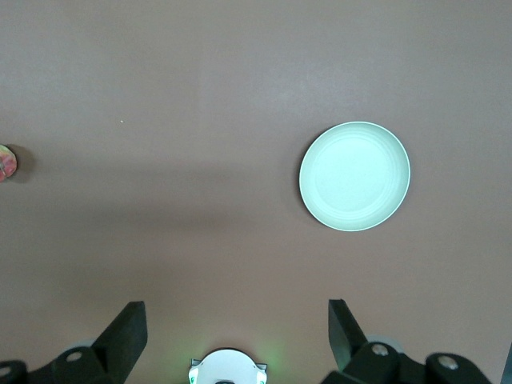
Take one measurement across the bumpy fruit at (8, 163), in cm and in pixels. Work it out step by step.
Actual span ≈ 5.8 cm
Endpoints: (8, 148), (8, 177)
Span in the image = 177 − 148 = 29 px
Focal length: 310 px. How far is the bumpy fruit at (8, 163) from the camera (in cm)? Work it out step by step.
Depth = focal length × actual span / span in the image = 310 × 5.8 / 29 = 62.0 cm
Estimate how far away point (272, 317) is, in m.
0.71
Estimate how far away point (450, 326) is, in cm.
72.0
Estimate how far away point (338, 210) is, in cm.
65.1
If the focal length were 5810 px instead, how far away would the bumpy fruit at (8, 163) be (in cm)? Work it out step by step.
Depth = focal length × actual span / span in the image = 5810 × 5.8 / 29 = 1162.0 cm
